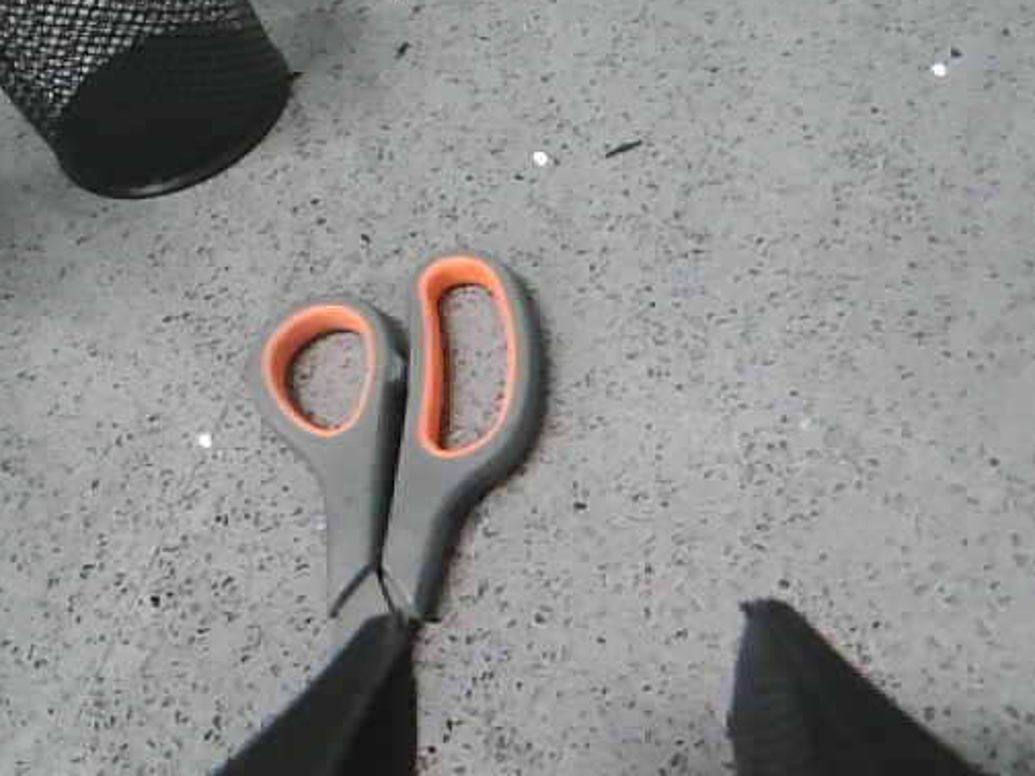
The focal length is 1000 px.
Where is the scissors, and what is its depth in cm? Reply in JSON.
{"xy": [401, 491], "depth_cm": 24.5}
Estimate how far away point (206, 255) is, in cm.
31.1
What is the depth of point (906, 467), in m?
0.24
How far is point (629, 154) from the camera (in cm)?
30.8
